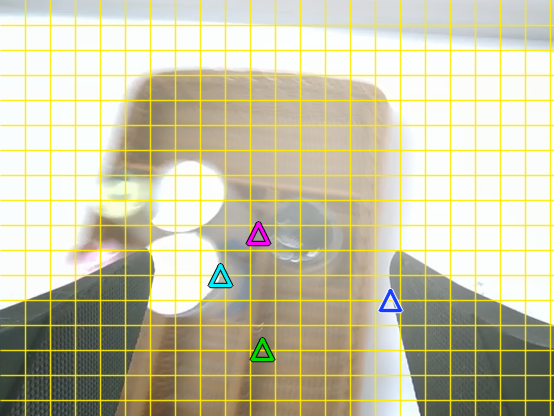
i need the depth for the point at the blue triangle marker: That's 41.2 cm.
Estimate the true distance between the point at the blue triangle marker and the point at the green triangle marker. It's about 14.0 cm.
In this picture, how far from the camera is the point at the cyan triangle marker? It's about 29.7 cm away.
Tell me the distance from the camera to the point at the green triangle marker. It's about 41.1 cm away.
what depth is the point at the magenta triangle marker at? 42.8 cm from the camera.
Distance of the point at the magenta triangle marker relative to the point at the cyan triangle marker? Somewhere around 13.5 cm.
